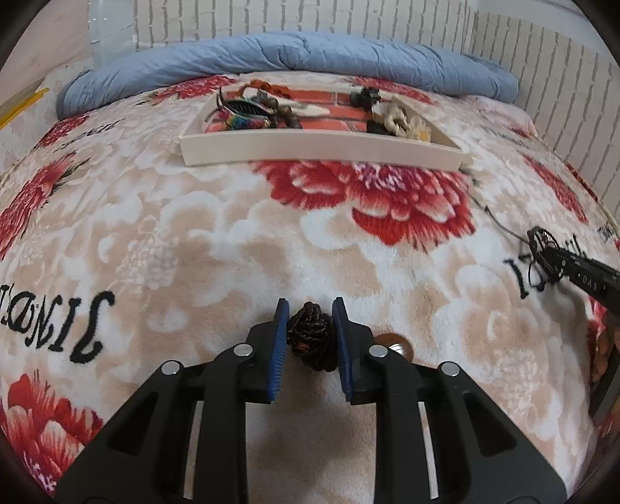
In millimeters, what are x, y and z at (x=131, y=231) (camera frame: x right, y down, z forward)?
(-146, -12, 156)

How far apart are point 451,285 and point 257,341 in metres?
0.139

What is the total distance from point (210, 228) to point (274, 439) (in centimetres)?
14.4

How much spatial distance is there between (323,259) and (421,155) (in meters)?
0.182

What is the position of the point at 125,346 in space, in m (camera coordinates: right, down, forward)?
(-0.108, 0.059, 0.101)

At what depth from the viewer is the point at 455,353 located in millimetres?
116

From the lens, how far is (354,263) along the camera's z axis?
158 mm

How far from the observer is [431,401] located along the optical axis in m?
0.061

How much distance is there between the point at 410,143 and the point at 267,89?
0.219 m

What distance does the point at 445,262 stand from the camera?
0.539 ft

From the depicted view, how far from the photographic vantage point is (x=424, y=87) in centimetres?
66.8

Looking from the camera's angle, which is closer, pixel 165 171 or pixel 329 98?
pixel 165 171

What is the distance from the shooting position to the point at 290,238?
16.8 cm

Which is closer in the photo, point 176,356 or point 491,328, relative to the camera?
point 176,356

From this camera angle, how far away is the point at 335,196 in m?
0.201

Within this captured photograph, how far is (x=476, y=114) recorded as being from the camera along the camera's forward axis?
0.609 metres

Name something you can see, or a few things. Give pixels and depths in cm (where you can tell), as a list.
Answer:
- brown bead [395,342]
- white tray [321,149]: 22.4 cm
- floral blanket [217,240]: 16.0 cm
- rolled blue quilt [286,54]: 56.9 cm

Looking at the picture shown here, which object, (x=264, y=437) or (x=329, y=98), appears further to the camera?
(x=329, y=98)
